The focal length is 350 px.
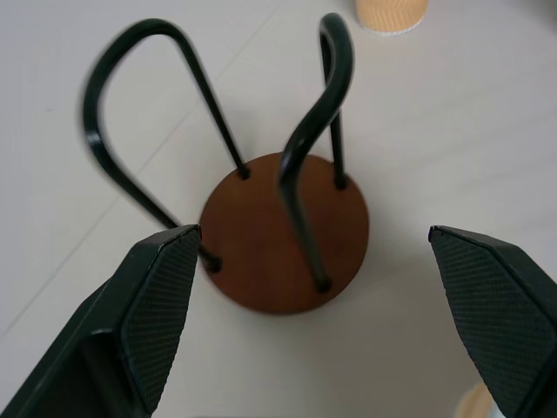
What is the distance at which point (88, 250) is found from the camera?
0.24 m

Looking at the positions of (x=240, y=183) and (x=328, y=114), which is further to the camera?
(x=240, y=183)

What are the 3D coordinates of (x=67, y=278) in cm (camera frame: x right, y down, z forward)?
(-14.9, 4.8, 23.9)

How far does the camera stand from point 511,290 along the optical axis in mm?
68

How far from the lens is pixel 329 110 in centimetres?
8.6

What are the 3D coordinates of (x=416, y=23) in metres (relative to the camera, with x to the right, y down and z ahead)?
(0.113, -0.154, 0.278)

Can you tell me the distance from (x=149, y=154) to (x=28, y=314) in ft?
0.46

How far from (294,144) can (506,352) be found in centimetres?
6.6

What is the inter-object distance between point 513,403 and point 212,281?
16.5 centimetres

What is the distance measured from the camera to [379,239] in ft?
0.66

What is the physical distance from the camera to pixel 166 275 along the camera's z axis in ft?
0.25

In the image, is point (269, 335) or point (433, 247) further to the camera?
point (269, 335)

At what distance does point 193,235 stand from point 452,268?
0.07m

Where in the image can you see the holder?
(284, 231)

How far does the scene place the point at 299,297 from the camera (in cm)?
19.4

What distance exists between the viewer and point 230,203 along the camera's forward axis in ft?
0.76

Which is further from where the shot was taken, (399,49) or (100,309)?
(399,49)

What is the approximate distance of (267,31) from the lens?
31.5cm

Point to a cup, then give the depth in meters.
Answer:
[392, 13], 0.259 meters
